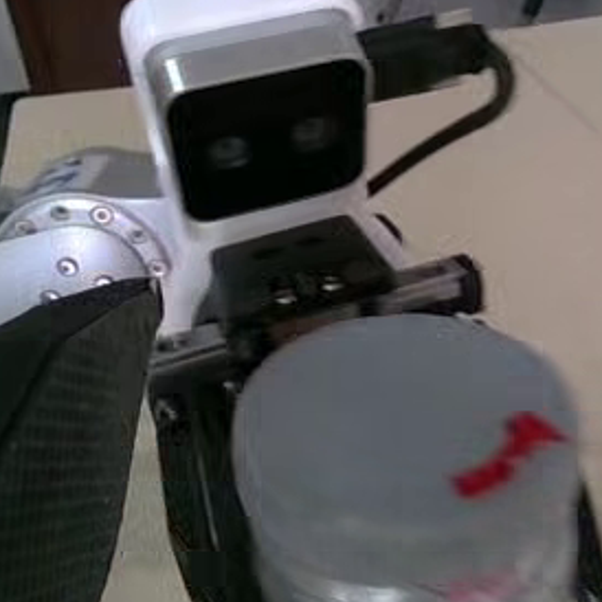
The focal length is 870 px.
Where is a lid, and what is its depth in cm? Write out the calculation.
Position in the image: (396, 469)
Endpoints: (236, 457), (576, 443)
Size in the image = sqrt((576 - 236)^2 + (457 - 443)^2) = 340 px
Physical size ≈ 4.4 cm
Distance = focal length * physical size / size in the image = 870 * 4.4 / 340 = 11.3 cm
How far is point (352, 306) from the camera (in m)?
0.181
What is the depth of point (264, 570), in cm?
11.5
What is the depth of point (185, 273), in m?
0.203
